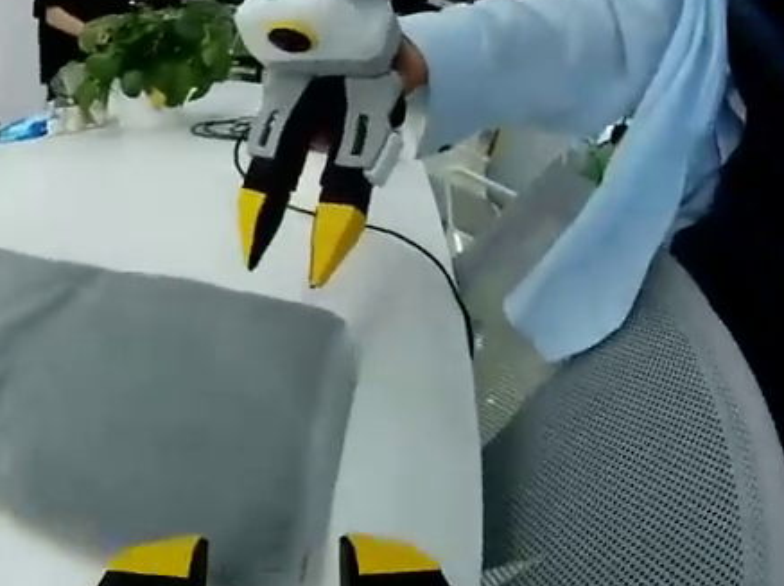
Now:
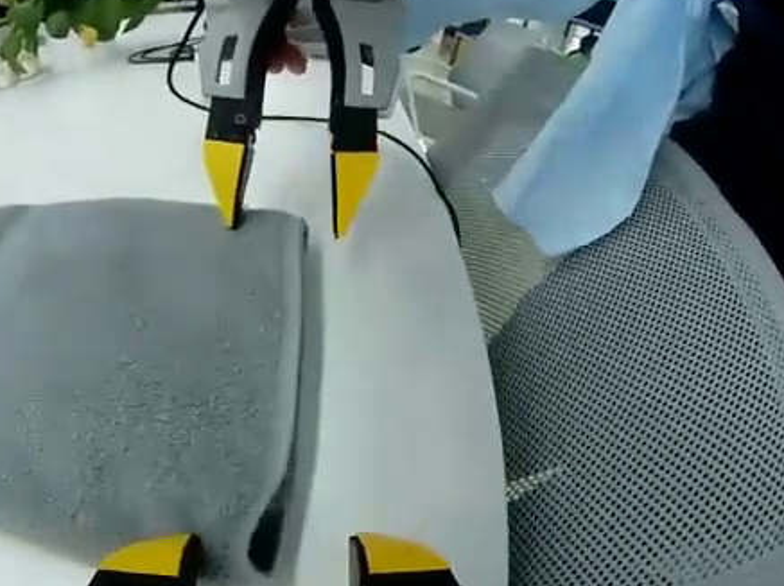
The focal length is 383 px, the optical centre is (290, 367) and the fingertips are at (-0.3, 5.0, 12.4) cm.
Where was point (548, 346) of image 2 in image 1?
[538, 446]
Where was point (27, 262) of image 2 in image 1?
[98, 319]
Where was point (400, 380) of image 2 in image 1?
[406, 464]
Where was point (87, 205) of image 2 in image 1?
[152, 279]
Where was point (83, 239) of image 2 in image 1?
[149, 307]
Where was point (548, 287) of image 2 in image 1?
[543, 394]
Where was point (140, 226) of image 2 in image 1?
[200, 304]
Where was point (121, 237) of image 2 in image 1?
[182, 310]
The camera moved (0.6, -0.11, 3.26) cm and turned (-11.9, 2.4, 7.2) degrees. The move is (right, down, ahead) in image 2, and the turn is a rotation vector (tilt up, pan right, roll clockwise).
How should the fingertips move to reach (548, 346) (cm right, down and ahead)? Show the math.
Match in image 1: (538, 446)
Lens distortion: too large to triangulate
Estimated depth ≈ 18.3 cm
Right of the camera ≈ 14.8 cm
Down from the camera ≈ -1.2 cm
From the fingertips = (right, down, depth) - fingertips = (14.8, -1.2, 18.3) - (-0.3, 5.0, 12.4) = (15.1, -6.2, 5.9) cm
Would closing now pinch that exact spot? no
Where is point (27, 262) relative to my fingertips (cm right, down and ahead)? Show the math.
Match in image 1: (98, 319)
Lens distortion: too large to triangulate
Estimated depth ≈ 17.1 cm
Right of the camera ≈ -14.7 cm
Down from the camera ≈ -5.9 cm
From the fingertips = (right, down, depth) - fingertips = (-14.7, -5.9, 17.1) - (-0.3, 5.0, 12.4) = (-14.4, -10.9, 4.7) cm
Would closing now pinch that exact spot? no
